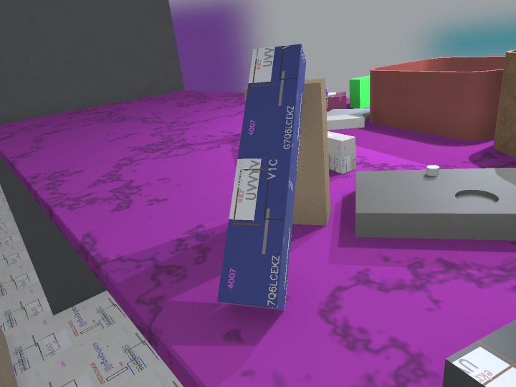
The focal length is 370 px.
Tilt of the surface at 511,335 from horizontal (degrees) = 9
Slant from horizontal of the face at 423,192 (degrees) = 0
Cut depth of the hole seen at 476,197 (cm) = 0.4
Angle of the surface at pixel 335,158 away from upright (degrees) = 0
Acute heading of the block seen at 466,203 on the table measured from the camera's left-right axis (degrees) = 14
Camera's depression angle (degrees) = 22
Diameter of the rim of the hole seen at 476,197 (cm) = 3.6
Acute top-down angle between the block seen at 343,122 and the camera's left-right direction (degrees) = 7
